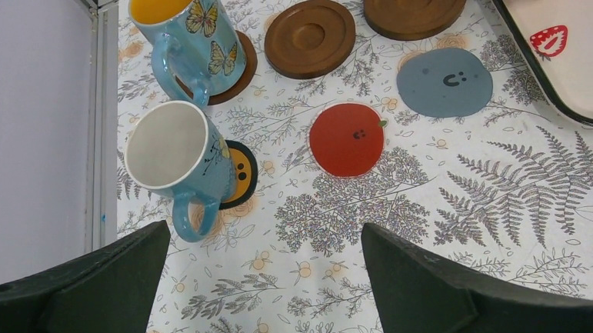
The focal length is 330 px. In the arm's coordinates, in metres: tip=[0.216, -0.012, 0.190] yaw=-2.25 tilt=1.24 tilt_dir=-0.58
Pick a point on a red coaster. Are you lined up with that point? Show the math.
Red coaster: pixel (347, 132)
Going straight down, the gripper lands at: (319, 272)
Offset right in the picture ≈ 0.037 m
Offset up in the picture ≈ 0.143 m
Picture right, in the arm's axes = (cos(yaw), sin(yaw)) = (cos(-2.25), sin(-2.25)) = (-0.628, -0.778)
Picture up, in the arm's axes = (-sin(yaw), cos(yaw)) = (0.778, -0.628)
Move = offset right · picture right + offset up · picture up = 0.037 · (-0.628, -0.778) + 0.143 · (0.778, -0.628) = (0.088, -0.119) m
Goal = tip + move = (0.216, -0.012) + (0.088, -0.119) = (0.304, -0.131) m
Length of the move = √(0.088² + (-0.119)²) = 0.148 m
Lined up (within 0.02 m)? 0.148 ≥ 0.02, so no
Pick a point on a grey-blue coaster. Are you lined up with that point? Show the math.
Grey-blue coaster: pixel (444, 81)
Going straight down, the gripper lands at: (319, 272)
Offset right in the picture ≈ 0.139 m
Offset up in the picture ≈ 0.187 m
Picture right, in the arm's axes = (cos(yaw), sin(yaw)) = (cos(-2.25), sin(-2.25)) = (-0.628, -0.778)
Picture up, in the arm's axes = (-sin(yaw), cos(yaw)) = (0.778, -0.628)
Move = offset right · picture right + offset up · picture up = 0.139 · (-0.628, -0.778) + 0.187 · (0.778, -0.628) = (0.058, -0.226) m
Goal = tip + move = (0.216, -0.012) + (0.058, -0.226) = (0.274, -0.238) m
Length of the move = √(0.058² + (-0.226)²) = 0.233 m
Lined up (within 0.02 m)? 0.233 ≥ 0.02, so no
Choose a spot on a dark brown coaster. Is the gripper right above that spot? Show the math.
Dark brown coaster: pixel (311, 32)
Going straight down, the gripper lands at: (319, 272)
Offset right in the picture ≈ 0.006 m (measured in the arm's xy plane; from this camera angle, the point appears left of the landing spot)
Offset up in the picture ≈ 0.281 m
Picture right, in the arm's axes = (cos(yaw), sin(yaw)) = (cos(-2.25), sin(-2.25)) = (-0.628, -0.778)
Picture up, in the arm's axes = (-sin(yaw), cos(yaw)) = (0.778, -0.628)
Move = offset right · picture right + offset up · picture up = 0.006 · (-0.628, -0.778) + 0.281 · (0.778, -0.628) = (0.215, -0.181) m
Goal = tip + move = (0.216, -0.012) + (0.215, -0.181) = (0.431, -0.193) m
Length of the move = √(0.215² + (-0.181)²) = 0.281 m
Lined up (within 0.02 m)? 0.281 ≥ 0.02, so no
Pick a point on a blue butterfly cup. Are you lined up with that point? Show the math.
Blue butterfly cup: pixel (198, 54)
Going straight down, the gripper lands at: (319, 272)
Offset right in the picture ≈ -0.101 m
Offset up in the picture ≈ 0.209 m
Picture right, in the arm's axes = (cos(yaw), sin(yaw)) = (cos(-2.25), sin(-2.25)) = (-0.628, -0.778)
Picture up, in the arm's axes = (-sin(yaw), cos(yaw)) = (0.778, -0.628)
Move = offset right · picture right + offset up · picture up = -0.101 · (-0.628, -0.778) + 0.209 · (0.778, -0.628) = (0.226, -0.053) m
Goal = tip + move = (0.216, -0.012) + (0.226, -0.053) = (0.442, -0.065) m
Length of the move = √(0.226² + (-0.053)²) = 0.232 m
Lined up (within 0.02 m)? 0.232 ≥ 0.02, so no
